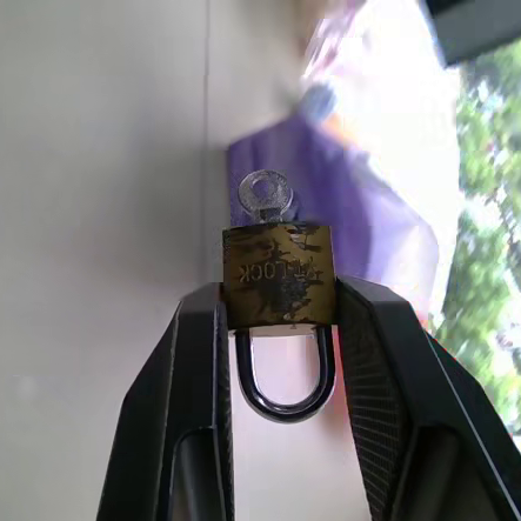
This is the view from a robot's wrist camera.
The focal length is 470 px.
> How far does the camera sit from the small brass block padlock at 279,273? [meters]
0.097 m
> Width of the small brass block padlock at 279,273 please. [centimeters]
2.3 cm
